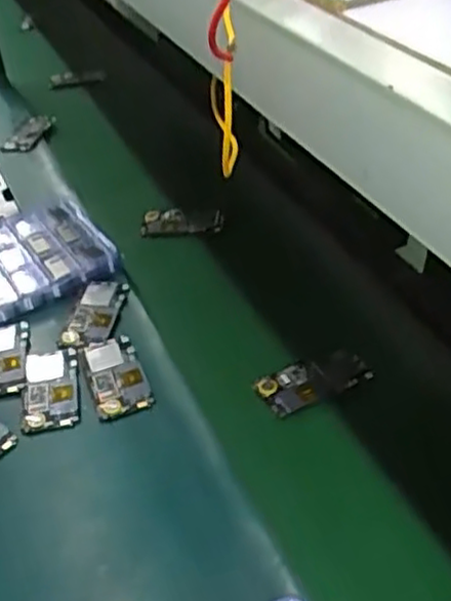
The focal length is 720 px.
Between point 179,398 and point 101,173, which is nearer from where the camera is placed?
point 179,398

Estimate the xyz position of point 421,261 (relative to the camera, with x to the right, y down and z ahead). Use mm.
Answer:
(212, -40, 818)

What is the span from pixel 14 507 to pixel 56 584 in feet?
0.33

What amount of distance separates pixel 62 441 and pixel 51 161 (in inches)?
19.66

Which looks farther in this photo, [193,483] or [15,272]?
[15,272]

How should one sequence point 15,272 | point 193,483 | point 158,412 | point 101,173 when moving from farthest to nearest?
point 101,173
point 15,272
point 158,412
point 193,483

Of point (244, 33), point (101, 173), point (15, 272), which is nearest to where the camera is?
point (244, 33)

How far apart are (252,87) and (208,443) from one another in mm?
414

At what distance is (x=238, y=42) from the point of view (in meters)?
0.34

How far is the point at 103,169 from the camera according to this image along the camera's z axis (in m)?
1.05

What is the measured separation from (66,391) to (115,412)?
6.6 cm

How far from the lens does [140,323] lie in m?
0.84

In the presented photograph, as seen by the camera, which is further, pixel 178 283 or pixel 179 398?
pixel 178 283

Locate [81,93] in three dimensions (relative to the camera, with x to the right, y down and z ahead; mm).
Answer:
(-226, -318, 1154)

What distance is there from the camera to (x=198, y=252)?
3.138ft

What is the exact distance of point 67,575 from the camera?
0.61m

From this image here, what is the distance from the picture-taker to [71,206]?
951 mm

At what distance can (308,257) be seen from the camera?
93.5cm

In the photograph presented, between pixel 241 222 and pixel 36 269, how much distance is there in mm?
268

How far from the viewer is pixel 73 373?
0.79m

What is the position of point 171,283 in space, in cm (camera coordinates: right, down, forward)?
(-7.1, -2.1, 94.7)

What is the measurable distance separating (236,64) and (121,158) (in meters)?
0.72

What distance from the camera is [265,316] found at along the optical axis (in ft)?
3.05
